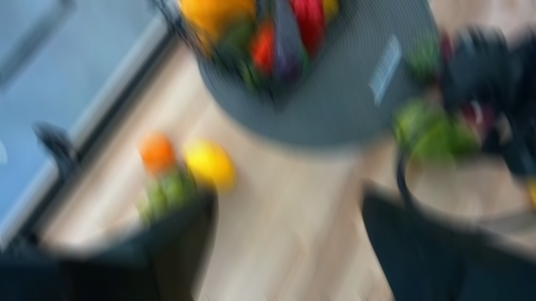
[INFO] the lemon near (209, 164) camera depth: 33.1cm.
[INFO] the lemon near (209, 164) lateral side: Left.
